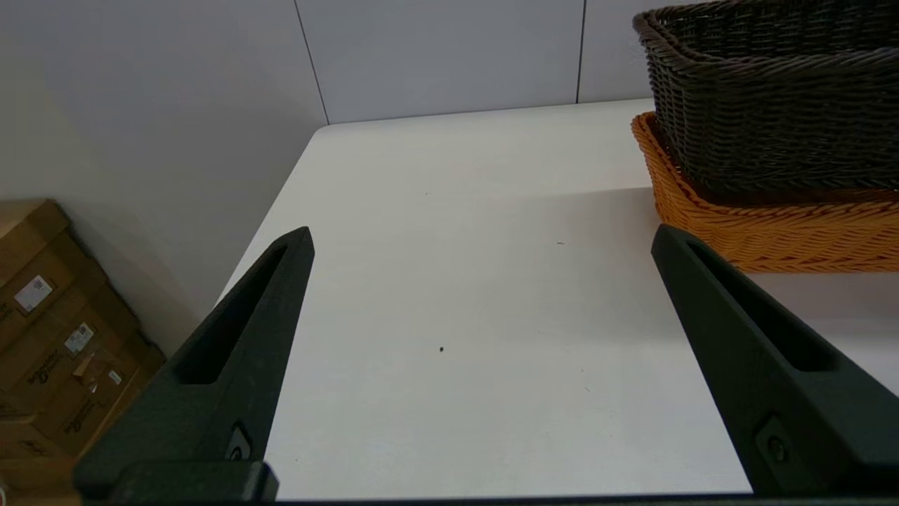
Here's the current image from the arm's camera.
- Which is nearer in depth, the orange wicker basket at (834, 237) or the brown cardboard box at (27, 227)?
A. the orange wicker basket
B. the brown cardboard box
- A
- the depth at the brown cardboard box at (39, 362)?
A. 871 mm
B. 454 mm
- A
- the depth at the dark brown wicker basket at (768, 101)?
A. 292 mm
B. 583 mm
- A
